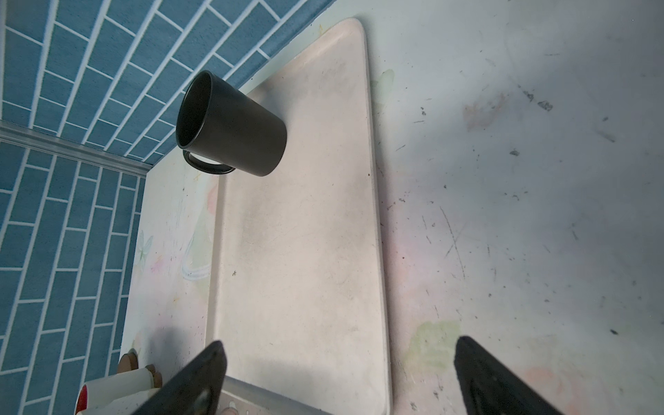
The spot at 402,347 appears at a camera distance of 0.180 meters.
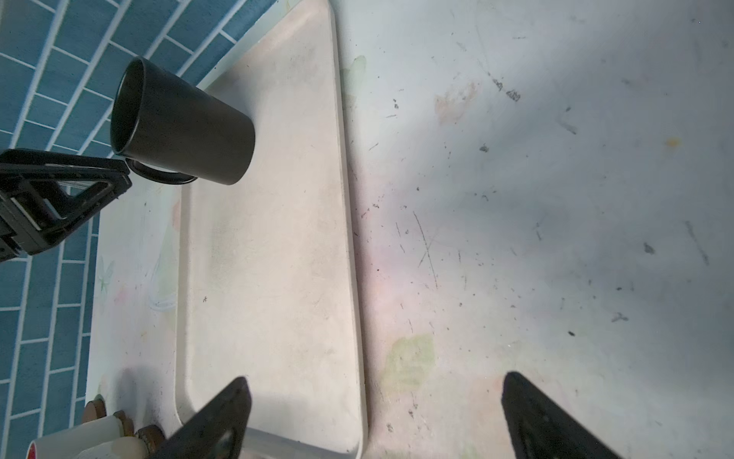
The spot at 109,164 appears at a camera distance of 0.227 meters.
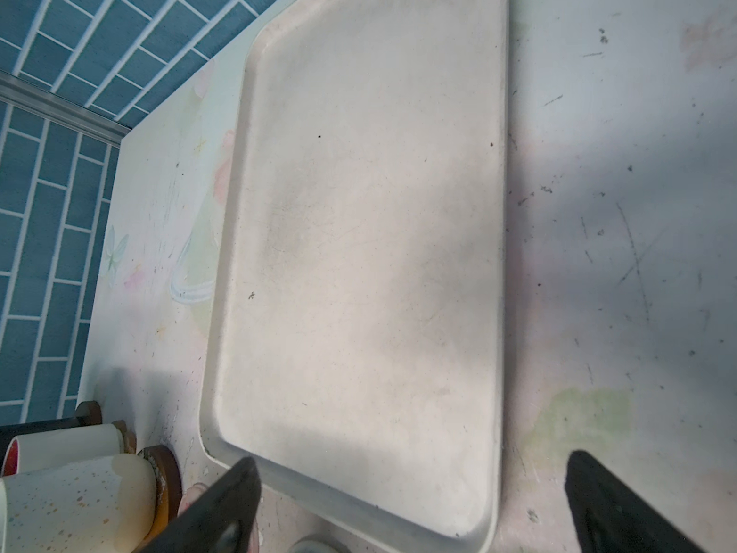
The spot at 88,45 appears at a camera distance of 0.525 meters.
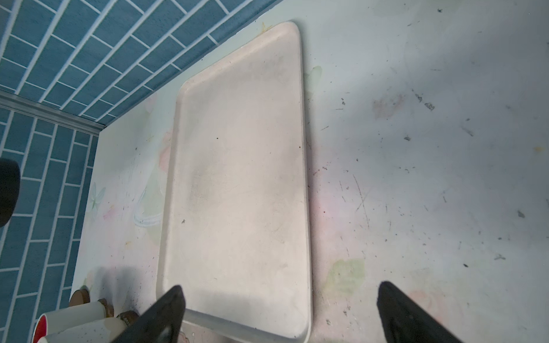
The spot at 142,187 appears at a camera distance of 0.435 meters.
